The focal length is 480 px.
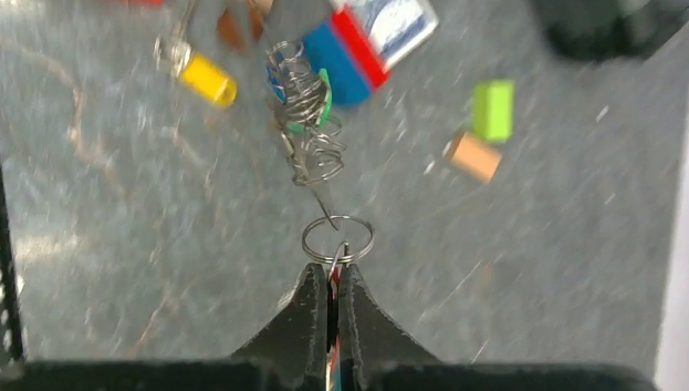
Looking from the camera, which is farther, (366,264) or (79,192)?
(366,264)

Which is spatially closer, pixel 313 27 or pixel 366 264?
pixel 313 27

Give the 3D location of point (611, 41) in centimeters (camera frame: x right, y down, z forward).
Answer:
(22.8, -13.1, 41.4)

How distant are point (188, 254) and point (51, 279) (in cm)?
9.3

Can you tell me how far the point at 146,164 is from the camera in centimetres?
34.4

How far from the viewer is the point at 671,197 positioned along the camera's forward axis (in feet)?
1.928

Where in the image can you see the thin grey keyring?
[306, 255]

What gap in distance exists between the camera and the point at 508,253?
1.615 ft

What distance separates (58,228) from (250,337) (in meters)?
0.166

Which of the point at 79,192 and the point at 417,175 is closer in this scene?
the point at 79,192

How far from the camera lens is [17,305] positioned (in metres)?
0.321

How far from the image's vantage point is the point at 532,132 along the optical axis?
483 millimetres

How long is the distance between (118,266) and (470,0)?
0.369m

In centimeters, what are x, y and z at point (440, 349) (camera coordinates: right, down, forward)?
(9.7, 15.5, 47.3)

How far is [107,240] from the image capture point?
33.9cm

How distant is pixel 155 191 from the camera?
0.348 meters

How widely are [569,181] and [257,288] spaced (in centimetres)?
34.8

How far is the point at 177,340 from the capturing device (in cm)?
36.7
